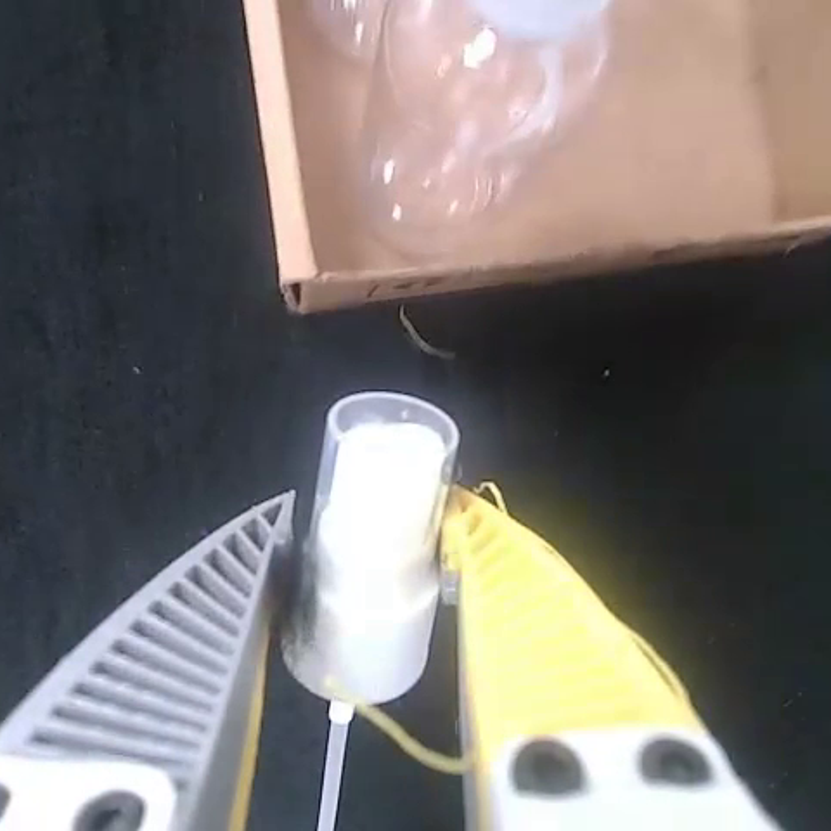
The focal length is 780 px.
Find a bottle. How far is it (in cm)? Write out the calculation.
Pixel: (480, 82)
Opposite edges: (364, 128), (565, 128)
Apparent span = 565 - 364 = 201 px
Real span ≈ 6.1 cm
Depth = focal length · real span / apparent span = 780 · 6.1 / 201 = 23.7 cm
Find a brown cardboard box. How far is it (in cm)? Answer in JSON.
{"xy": [753, 125], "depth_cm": 24.5}
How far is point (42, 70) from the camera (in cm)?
22.1
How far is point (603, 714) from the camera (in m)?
0.085
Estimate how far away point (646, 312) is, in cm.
24.0
